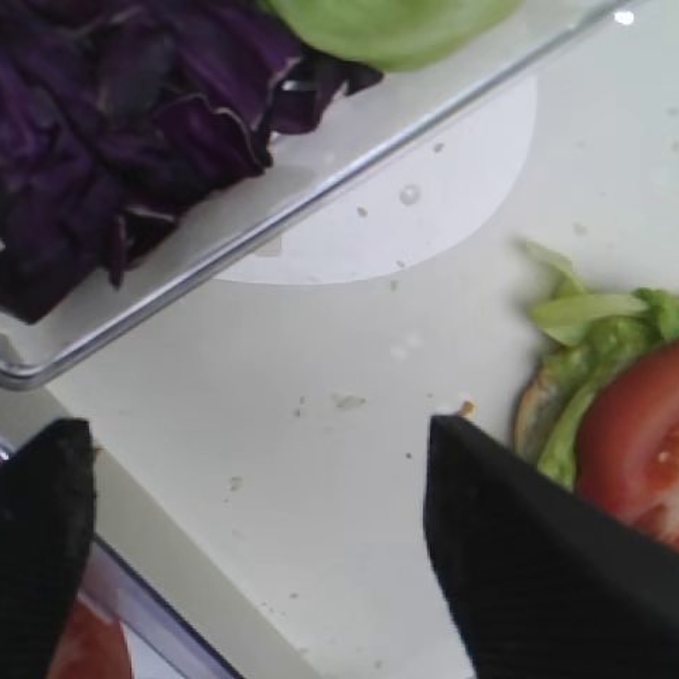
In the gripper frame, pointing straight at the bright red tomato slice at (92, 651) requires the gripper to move down.
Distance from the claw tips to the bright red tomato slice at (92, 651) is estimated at 109 millimeters.
